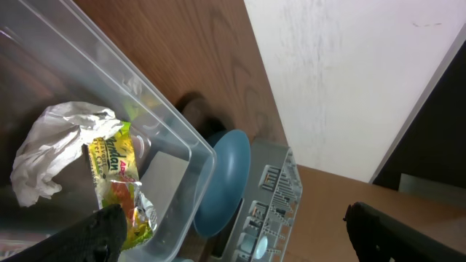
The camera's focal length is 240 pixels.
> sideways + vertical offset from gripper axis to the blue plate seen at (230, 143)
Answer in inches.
0.3in to the left; 6.2in down
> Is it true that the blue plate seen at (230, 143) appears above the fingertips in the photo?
yes
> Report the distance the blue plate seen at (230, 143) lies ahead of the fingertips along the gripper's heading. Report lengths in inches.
approx. 13.7in
